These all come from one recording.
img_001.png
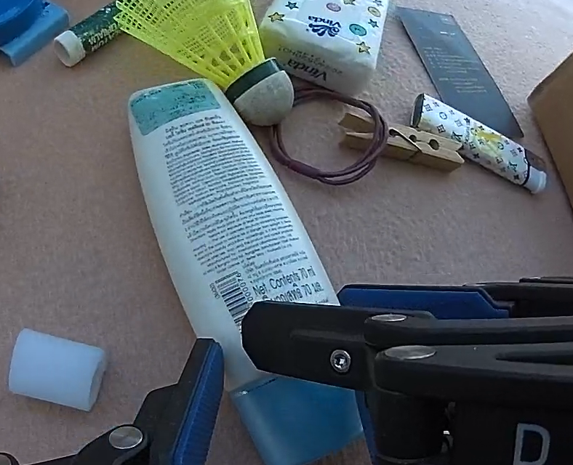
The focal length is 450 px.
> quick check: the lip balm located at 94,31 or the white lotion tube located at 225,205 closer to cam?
That would be the white lotion tube.
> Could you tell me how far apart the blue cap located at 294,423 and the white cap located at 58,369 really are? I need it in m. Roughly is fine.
About 0.07 m apart.
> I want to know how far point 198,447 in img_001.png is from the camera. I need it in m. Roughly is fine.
Depth: 0.08 m.
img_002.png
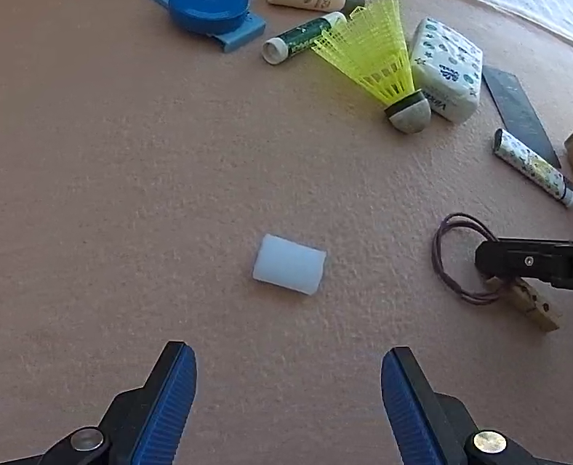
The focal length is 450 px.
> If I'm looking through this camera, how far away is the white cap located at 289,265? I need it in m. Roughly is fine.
Close to 0.19 m.
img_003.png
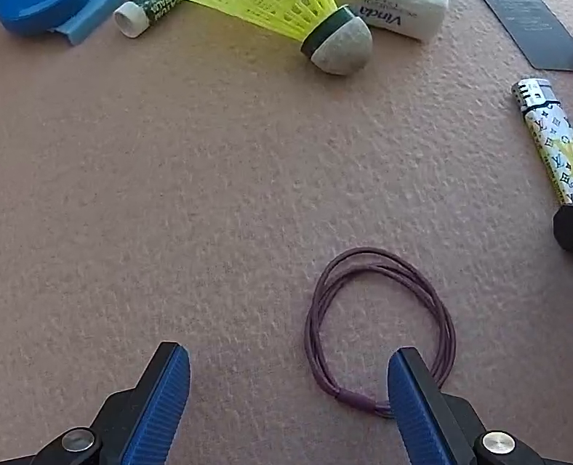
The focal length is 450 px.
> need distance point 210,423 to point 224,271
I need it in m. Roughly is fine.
Just about 0.05 m.
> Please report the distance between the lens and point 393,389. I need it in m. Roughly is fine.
Roughly 0.11 m from the viewpoint.
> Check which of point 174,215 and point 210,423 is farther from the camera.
Probably point 174,215.
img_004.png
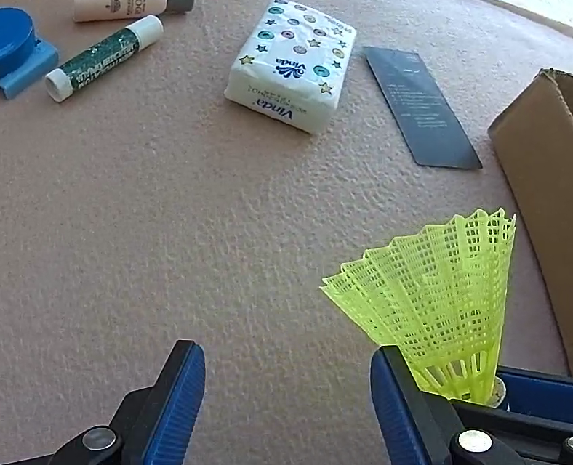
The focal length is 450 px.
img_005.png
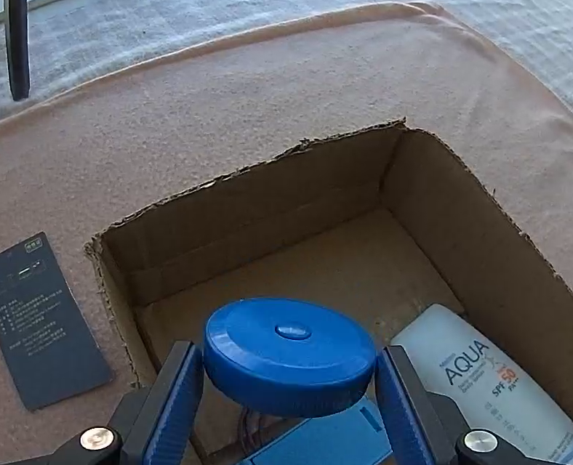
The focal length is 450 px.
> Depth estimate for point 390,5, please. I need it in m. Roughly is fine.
Roughly 0.42 m from the viewpoint.
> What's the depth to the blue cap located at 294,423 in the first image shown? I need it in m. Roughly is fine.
Somewhere near 0.12 m.
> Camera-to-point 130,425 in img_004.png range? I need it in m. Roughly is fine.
Roughly 0.08 m.
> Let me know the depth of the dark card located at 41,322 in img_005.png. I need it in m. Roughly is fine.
Around 0.20 m.
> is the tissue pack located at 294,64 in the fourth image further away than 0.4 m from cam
No
